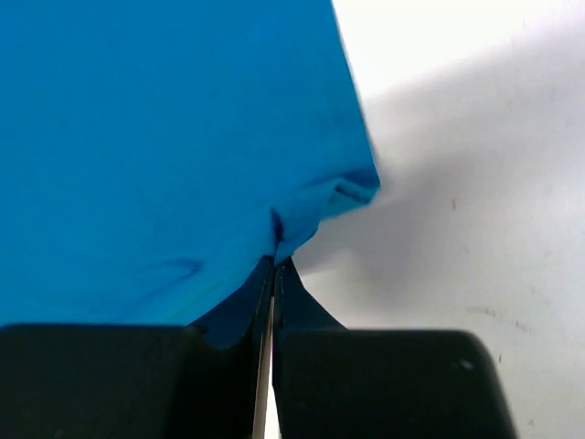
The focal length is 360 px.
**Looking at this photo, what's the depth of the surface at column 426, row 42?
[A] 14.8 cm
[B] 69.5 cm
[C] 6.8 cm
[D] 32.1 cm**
[A] 14.8 cm

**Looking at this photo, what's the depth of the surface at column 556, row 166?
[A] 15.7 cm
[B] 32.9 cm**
[A] 15.7 cm

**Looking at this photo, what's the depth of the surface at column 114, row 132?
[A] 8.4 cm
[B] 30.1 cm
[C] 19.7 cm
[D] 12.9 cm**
[C] 19.7 cm

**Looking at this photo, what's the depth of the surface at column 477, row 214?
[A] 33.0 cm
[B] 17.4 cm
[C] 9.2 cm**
[B] 17.4 cm

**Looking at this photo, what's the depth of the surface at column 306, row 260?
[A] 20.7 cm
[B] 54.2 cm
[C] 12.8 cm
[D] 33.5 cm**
[A] 20.7 cm

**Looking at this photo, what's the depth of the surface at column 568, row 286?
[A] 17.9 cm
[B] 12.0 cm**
[A] 17.9 cm

